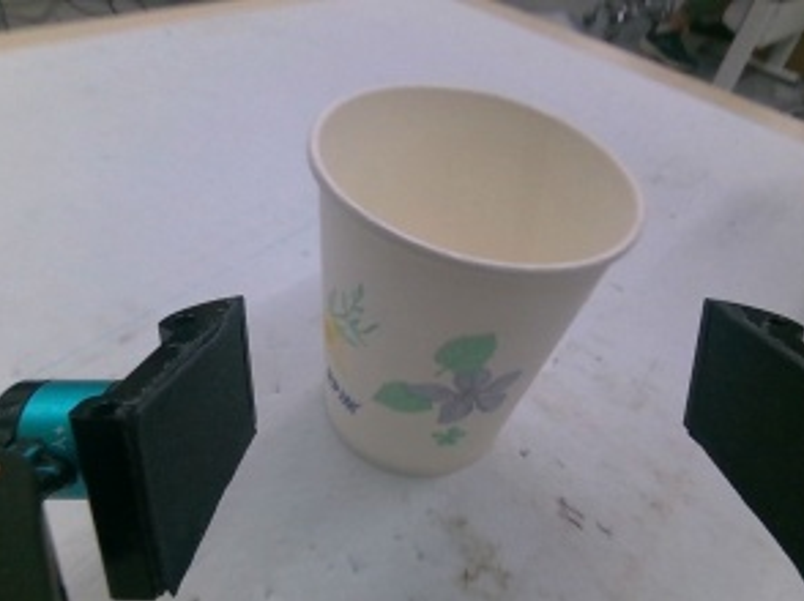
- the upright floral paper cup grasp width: 6 centimetres
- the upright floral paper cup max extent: 9 centimetres
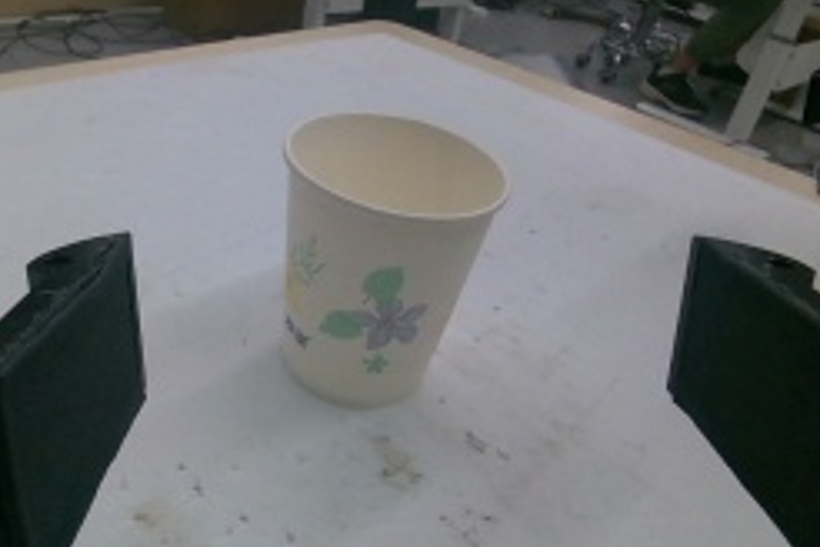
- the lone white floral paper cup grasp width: 6 centimetres
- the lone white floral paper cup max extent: 10 centimetres
